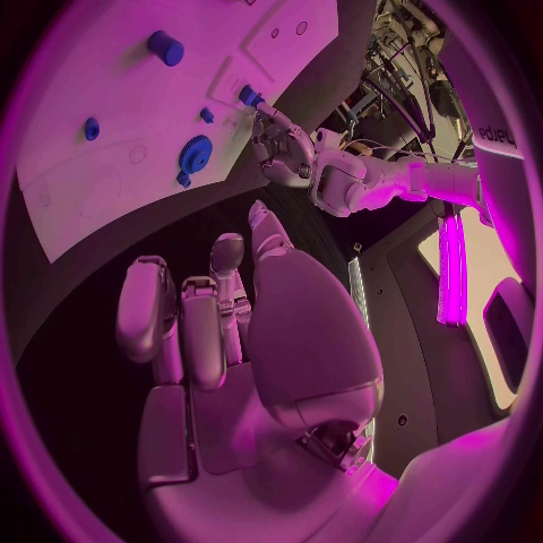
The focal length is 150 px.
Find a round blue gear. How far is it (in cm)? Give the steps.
Pixel: (195, 155)
Opposite edges: (184, 171), (207, 137)
Size in the image = √((207 - 184)² + (171 - 137)²) = 41 px
True size ≈ 5.6 cm
Distance from the camera = focal length × true size / size in the image = 150 × 5.6 / 41 = 20.5 cm
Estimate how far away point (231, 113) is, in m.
0.196
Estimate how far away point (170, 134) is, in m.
0.142
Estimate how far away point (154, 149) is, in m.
0.140
